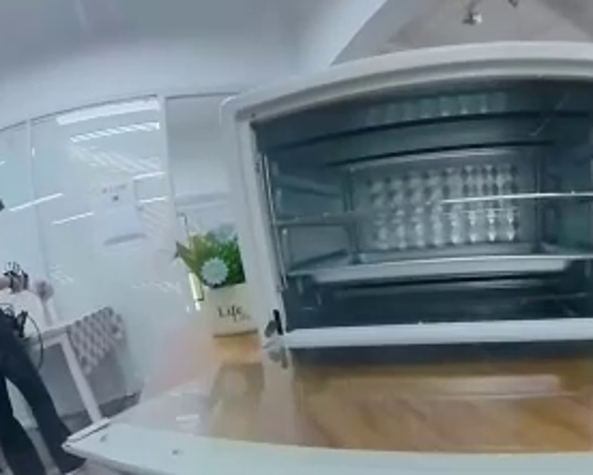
1. Pick the nearer of pixel 589,321 and pixel 228,280.
pixel 589,321
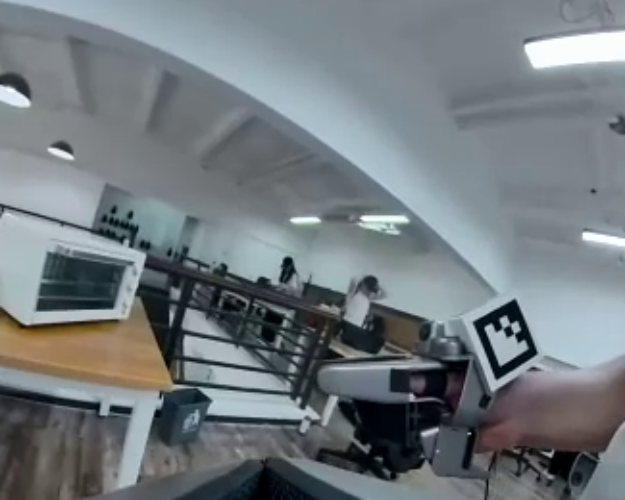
2. Pick the nearer of pixel 245,418 and pixel 74,206.
pixel 245,418
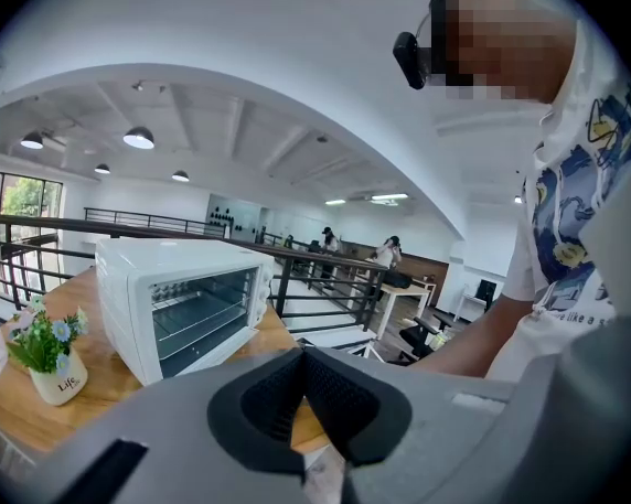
3. Pick the nearer of pixel 412,246 and pixel 280,143.
pixel 280,143
